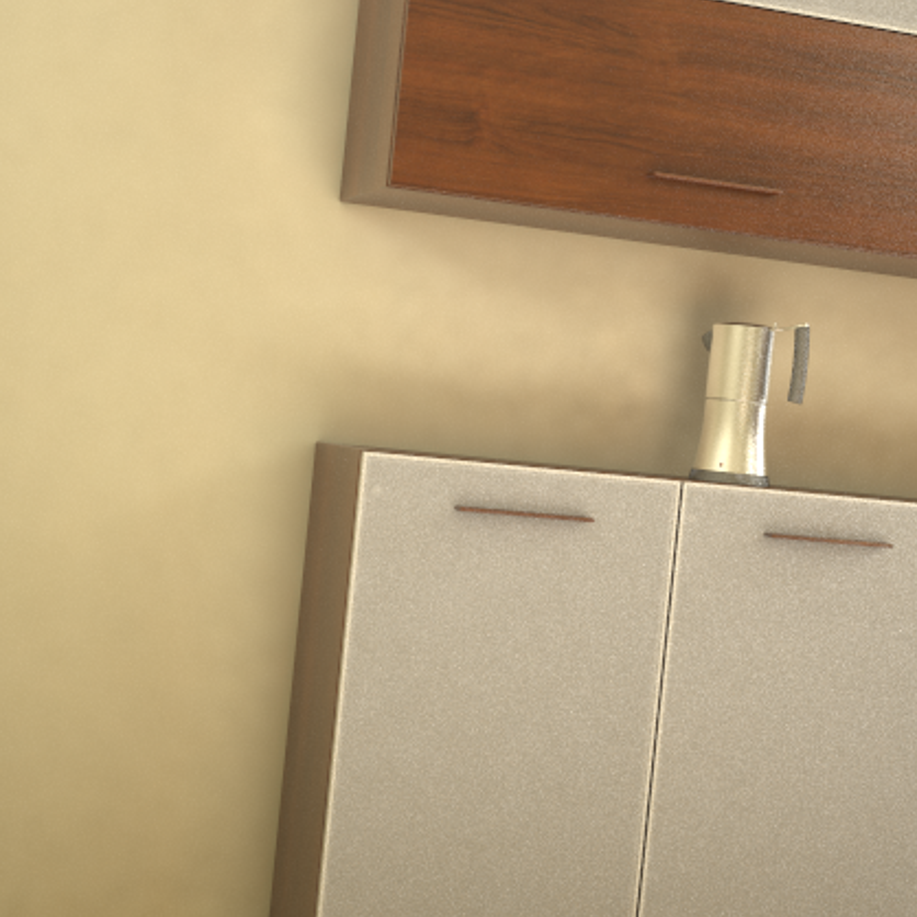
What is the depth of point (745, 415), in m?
3.536
